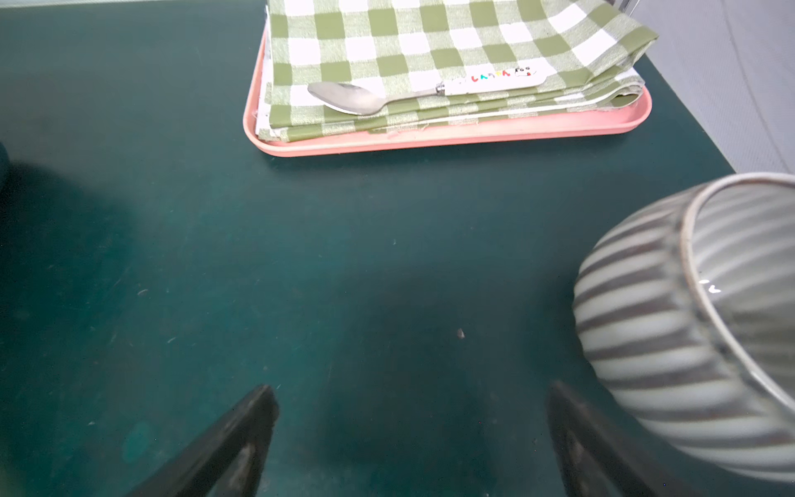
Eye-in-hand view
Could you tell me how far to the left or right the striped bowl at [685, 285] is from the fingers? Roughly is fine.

Right by 4 inches.

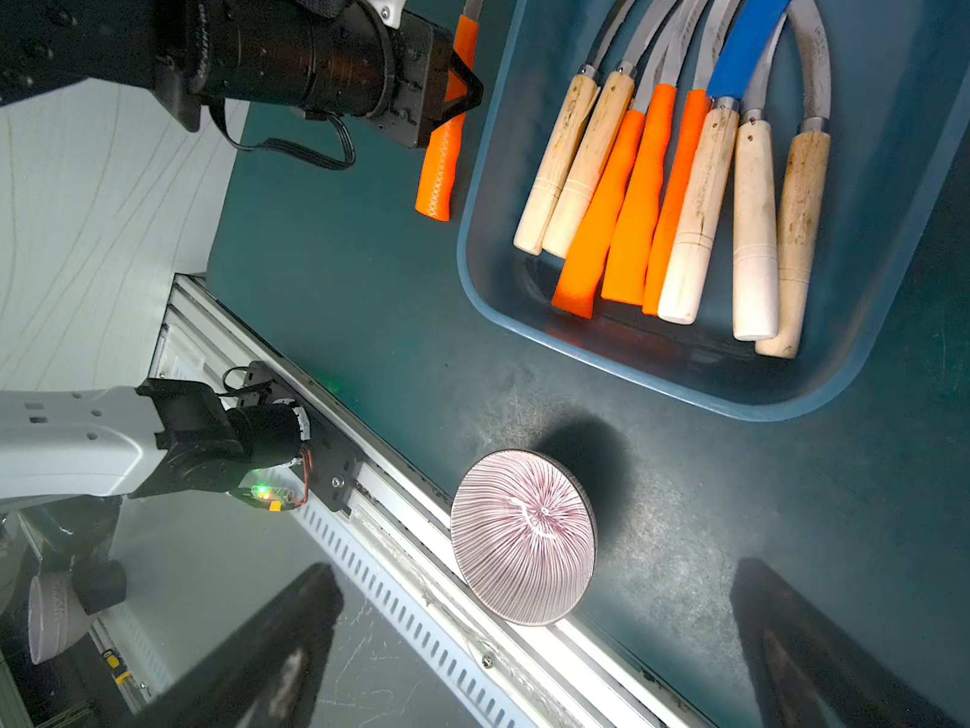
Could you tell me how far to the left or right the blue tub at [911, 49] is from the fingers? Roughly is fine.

Right by 9 inches.

